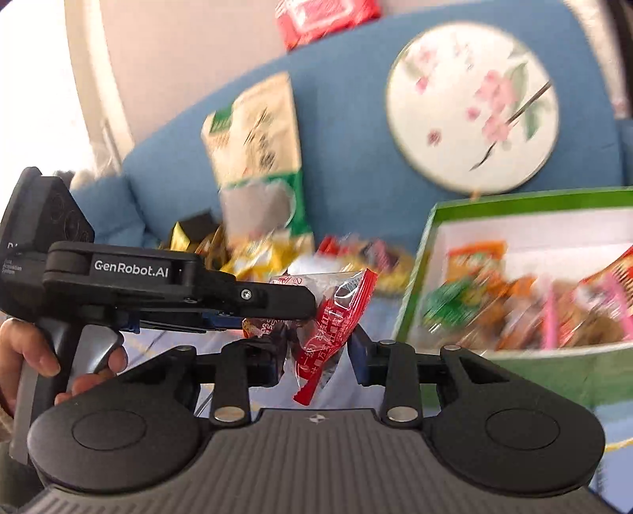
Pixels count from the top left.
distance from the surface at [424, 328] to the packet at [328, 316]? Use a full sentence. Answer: The distance of the surface at [424, 328] from the packet at [328, 316] is about 12 centimeters.
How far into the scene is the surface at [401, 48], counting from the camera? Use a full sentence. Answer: Judging by eye, the surface at [401, 48] is 30 centimeters from the camera.
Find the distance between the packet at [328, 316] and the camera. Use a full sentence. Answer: The depth at the packet at [328, 316] is 13 centimeters.
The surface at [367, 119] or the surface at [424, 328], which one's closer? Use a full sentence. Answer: In the comparison between the surface at [424, 328] and the surface at [367, 119], the closer to the camera is the surface at [424, 328].
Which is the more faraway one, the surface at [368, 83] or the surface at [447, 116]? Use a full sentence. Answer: From the camera's viewpoint, the farther of the surface at [368, 83] and the surface at [447, 116] is the surface at [368, 83].
